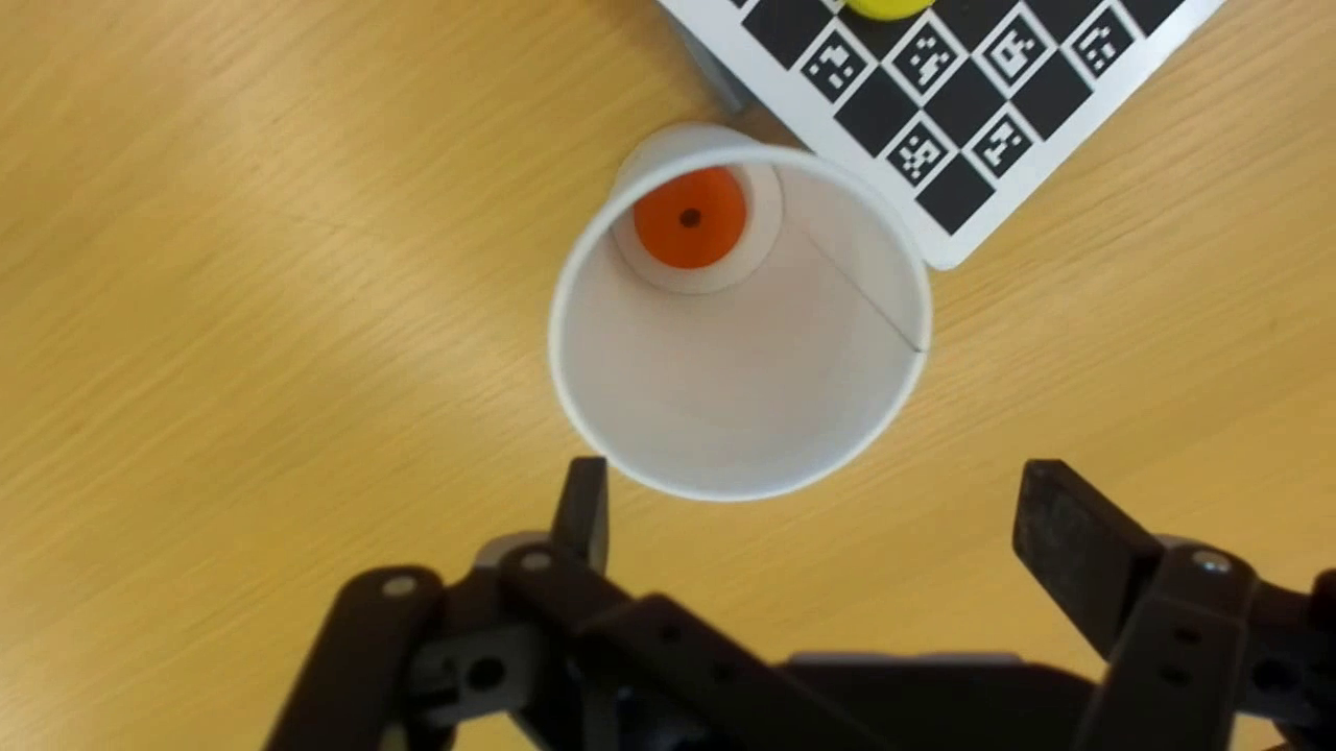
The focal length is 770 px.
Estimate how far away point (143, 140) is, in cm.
24.7
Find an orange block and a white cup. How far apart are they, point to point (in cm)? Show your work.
Orange block: pixel (670, 232), depth ≈ 26.6 cm
White cup: pixel (742, 407), depth ≈ 22.0 cm
Offset across the image ≈ 6.3 cm
Depth offset = 26.6 - 22.0 = 4.6 cm
Straight-line distance = sqrt(offset across the image^2 + depth offset^2) = sqrt(6.3^2 + 4.6^2) = 7.8 cm
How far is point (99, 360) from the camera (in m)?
0.284
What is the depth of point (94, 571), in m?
0.334
